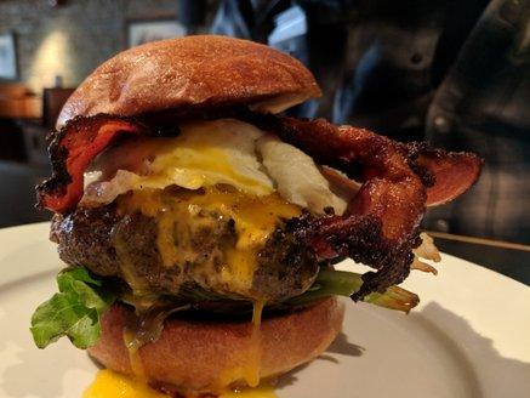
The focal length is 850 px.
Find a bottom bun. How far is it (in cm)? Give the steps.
Location: (220, 346)
Edges: (91, 356), (338, 331)
Apparent size = sqrt((338 - 91)**2 + (356 - 331)**2) = 248 px
Real size ~ 10.5 cm
Distance = focal length * real size / apparent size = 850 * 10.5 / 248 = 36.0 cm
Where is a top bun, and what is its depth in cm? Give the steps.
Location: (193, 79)
Edges: (69, 98), (309, 72)
Apparent size = sqrt((309 - 69)**2 + (98 - 72)**2) = 241 px
Real size ~ 10.0 cm
Distance = focal length * real size / apparent size = 850 * 10.0 / 241 = 35.3 cm
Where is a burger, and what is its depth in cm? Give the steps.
Location: (224, 217)
Edges: (53, 228), (476, 177)
Apparent size = sqrt((476 - 53)**2 + (228 - 177)**2) = 426 px
Real size ~ 17.5 cm
Distance = focal length * real size / apparent size = 850 * 17.5 / 426 = 34.9 cm
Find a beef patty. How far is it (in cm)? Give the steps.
Location: (192, 274)
Edges: (51, 236), (315, 274)
Apparent size = sqrt((315 - 51)**2 + (274 - 236)**2) = 267 px
Real size ~ 10.8 cm
Distance = focal length * real size / apparent size = 850 * 10.8 / 267 = 34.4 cm
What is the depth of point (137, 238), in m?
0.35
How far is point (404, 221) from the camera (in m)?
0.32
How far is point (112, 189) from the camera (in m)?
0.34
